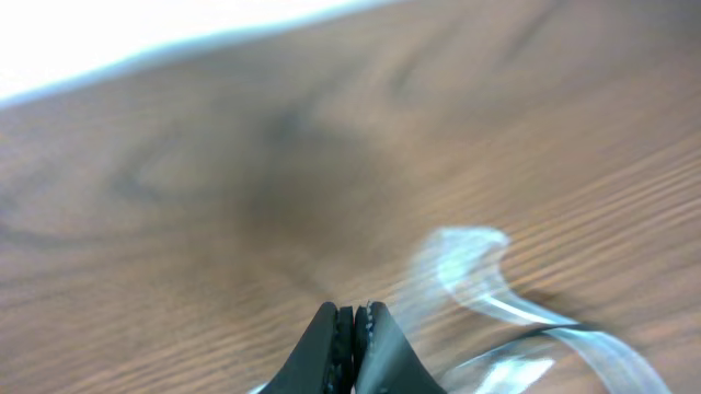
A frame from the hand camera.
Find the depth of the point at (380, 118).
25.9 centimeters
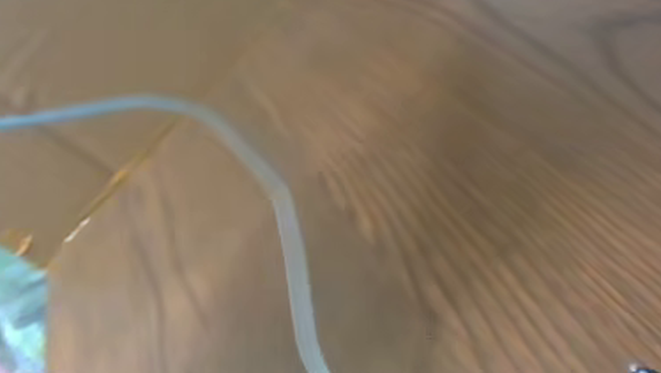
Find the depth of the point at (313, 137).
63.6 centimeters
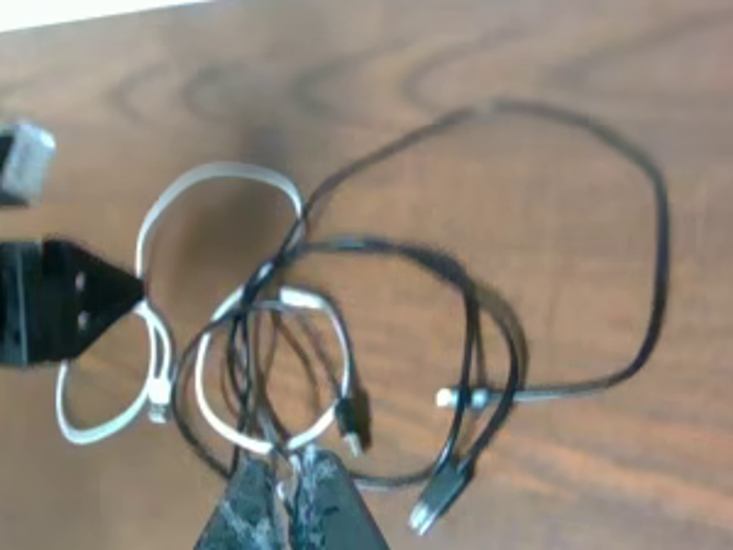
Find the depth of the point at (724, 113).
45.3 centimeters
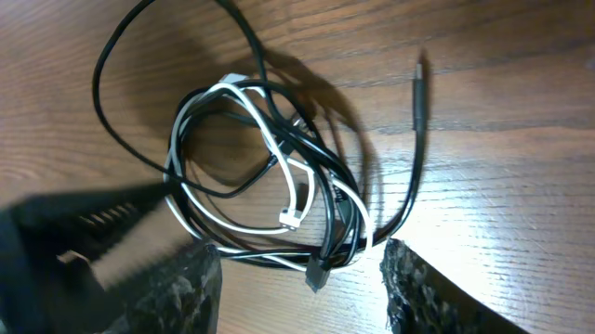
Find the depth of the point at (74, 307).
13.5 centimeters
